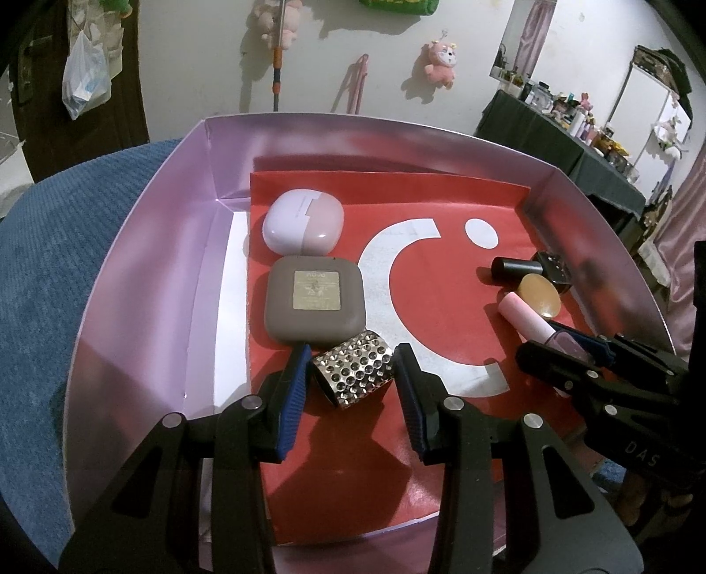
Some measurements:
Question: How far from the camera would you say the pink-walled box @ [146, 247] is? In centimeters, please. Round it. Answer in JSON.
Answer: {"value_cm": 9}

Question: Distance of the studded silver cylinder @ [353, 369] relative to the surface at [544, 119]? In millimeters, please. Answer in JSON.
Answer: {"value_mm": 1409}

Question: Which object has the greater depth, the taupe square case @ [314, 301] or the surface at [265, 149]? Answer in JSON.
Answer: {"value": "surface at [265, 149]"}

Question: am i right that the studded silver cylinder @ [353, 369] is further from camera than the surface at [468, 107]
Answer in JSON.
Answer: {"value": false}

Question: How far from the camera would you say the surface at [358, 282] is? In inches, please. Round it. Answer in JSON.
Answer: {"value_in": 5}

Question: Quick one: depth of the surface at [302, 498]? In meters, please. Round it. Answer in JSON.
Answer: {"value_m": 0.09}

